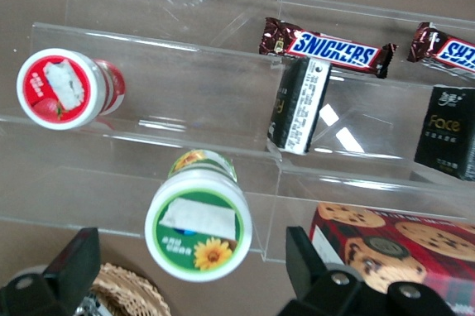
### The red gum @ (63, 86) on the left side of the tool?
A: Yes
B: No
A

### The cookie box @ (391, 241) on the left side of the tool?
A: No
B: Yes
A

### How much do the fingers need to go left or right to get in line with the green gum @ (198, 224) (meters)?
0.002 m to the right

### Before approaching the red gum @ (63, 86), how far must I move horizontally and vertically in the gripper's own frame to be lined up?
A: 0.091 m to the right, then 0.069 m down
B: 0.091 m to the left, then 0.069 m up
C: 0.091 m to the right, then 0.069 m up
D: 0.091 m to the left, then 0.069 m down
B

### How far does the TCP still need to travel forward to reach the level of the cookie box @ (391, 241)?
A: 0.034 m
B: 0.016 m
A

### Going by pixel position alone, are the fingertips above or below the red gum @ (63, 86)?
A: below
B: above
A

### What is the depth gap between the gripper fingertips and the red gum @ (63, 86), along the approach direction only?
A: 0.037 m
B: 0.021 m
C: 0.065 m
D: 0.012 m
C

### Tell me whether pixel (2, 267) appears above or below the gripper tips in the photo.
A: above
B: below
B

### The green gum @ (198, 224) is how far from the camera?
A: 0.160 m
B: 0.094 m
A

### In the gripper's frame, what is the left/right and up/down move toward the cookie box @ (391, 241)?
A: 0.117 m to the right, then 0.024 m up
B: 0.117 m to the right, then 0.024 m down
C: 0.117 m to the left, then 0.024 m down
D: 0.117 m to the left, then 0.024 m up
B

